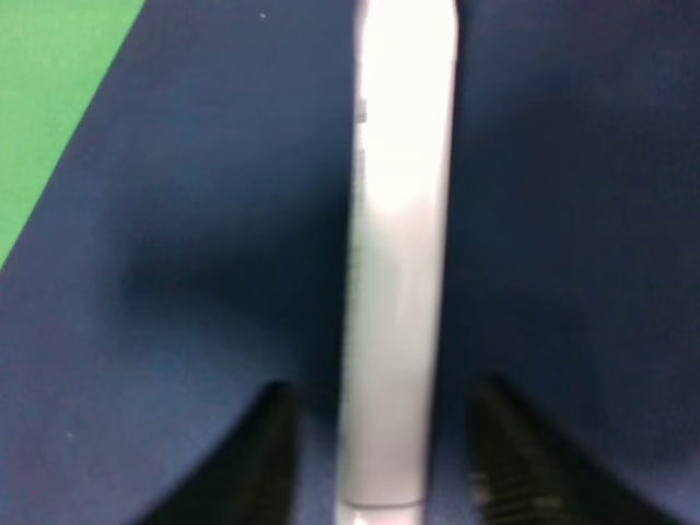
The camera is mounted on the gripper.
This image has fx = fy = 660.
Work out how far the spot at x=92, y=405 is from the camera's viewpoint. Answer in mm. I'd say 157 mm.
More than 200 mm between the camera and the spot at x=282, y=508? no
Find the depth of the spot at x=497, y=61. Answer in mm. 134 mm or so.
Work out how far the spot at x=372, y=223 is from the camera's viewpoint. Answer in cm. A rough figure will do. I'd estimate 13 cm.
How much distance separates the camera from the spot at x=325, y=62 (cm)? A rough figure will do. Close to 14 cm.
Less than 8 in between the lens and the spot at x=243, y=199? yes
